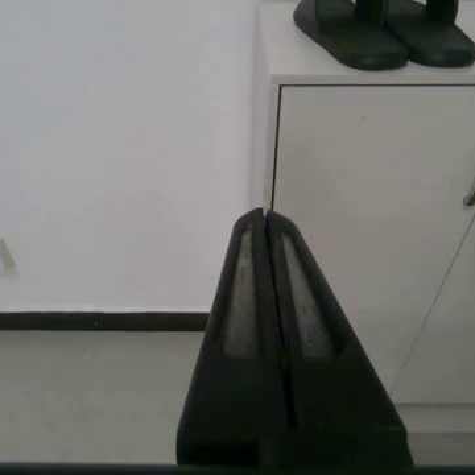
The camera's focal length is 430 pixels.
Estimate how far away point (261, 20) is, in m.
0.549
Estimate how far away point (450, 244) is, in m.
0.563
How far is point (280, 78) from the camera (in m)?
0.411
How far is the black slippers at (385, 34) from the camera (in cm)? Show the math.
Physical size ≈ 16.8 cm
Endpoints: (306, 34), (466, 34)
Size in the image = 466 − 306 = 160 px
Distance from the camera = focal length × physical size / size in the image = 430 × 16.8 / 160 = 45.1 cm
